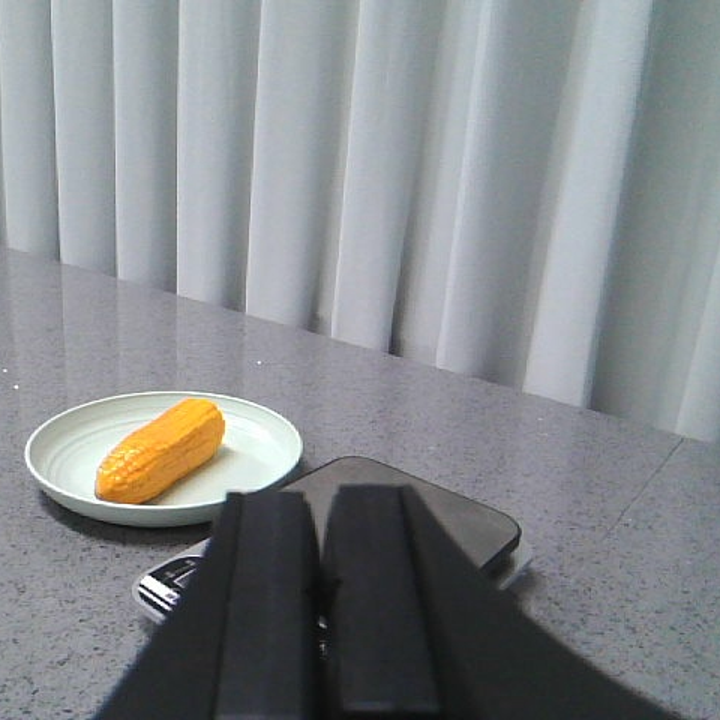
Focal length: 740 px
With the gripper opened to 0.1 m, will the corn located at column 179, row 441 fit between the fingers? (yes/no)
Yes
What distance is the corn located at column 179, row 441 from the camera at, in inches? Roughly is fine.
21 in
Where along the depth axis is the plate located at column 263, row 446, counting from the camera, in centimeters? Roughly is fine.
59 cm
